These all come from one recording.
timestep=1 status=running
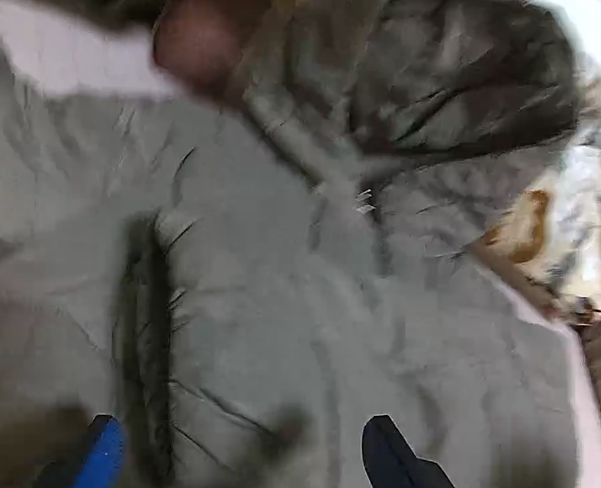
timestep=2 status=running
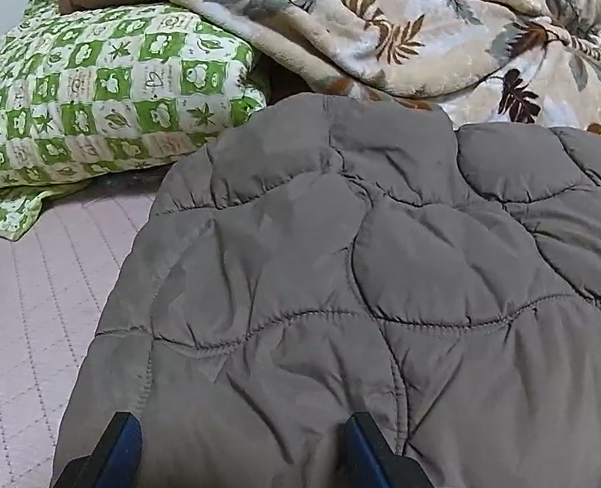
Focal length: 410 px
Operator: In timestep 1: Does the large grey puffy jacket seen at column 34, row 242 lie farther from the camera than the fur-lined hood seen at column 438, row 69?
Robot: no
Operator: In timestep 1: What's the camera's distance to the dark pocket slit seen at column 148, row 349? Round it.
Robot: 15 cm
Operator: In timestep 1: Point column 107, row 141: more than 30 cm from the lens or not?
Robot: no
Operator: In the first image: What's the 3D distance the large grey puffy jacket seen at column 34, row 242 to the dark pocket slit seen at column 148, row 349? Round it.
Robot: 7 cm
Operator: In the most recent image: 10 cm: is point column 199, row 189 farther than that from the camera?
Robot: yes
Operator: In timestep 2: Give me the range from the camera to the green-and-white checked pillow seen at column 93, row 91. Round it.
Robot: 37 cm
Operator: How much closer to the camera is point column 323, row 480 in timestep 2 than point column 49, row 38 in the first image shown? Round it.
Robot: 19 cm
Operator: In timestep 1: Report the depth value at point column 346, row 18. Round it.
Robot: 25 cm
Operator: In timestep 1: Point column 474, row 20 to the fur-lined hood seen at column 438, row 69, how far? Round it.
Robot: 6 cm
